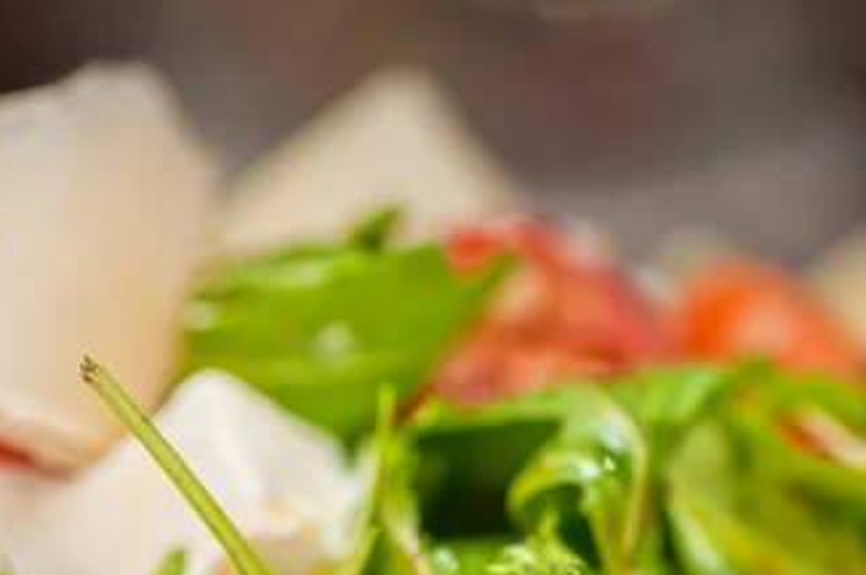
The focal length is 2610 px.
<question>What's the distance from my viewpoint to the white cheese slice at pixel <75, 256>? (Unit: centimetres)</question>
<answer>It's roughly 27.7 centimetres from the lens.</answer>
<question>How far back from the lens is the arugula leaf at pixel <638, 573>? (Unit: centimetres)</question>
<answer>About 24.2 centimetres from the camera.</answer>
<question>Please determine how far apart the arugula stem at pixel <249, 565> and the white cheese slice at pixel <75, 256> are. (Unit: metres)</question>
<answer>Just about 0.070 metres.</answer>
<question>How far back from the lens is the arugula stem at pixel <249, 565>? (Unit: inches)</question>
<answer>It's 8.7 inches away.</answer>
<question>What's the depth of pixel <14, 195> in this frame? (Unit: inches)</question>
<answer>10.9 inches, roughly.</answer>
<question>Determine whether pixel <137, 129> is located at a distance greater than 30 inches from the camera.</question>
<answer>no</answer>
